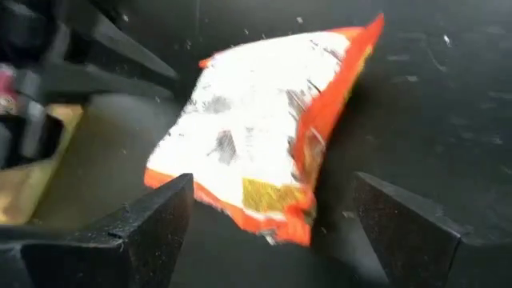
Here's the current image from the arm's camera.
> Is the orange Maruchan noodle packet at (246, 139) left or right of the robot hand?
left
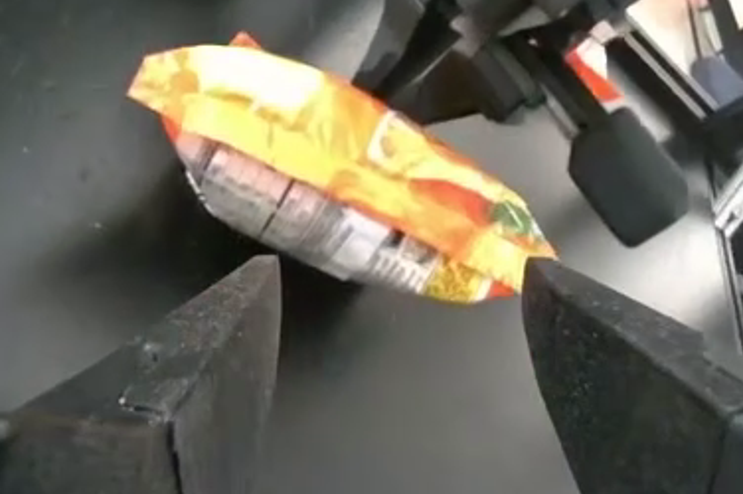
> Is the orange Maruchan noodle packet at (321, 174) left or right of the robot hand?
left
